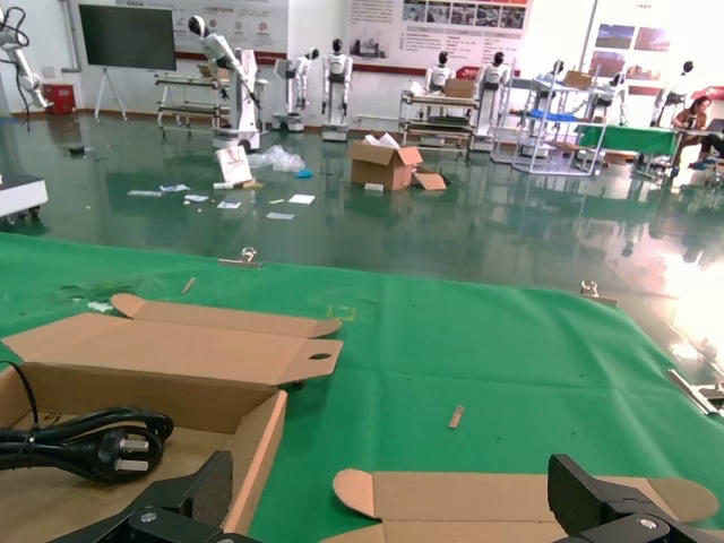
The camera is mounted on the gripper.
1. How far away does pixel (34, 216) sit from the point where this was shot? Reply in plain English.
Roughly 2.67 m.
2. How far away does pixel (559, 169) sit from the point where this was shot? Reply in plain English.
Roughly 4.77 m.
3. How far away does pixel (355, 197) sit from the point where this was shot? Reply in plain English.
Roughly 3.61 m.
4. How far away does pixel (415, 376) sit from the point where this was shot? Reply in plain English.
Roughly 0.52 m.
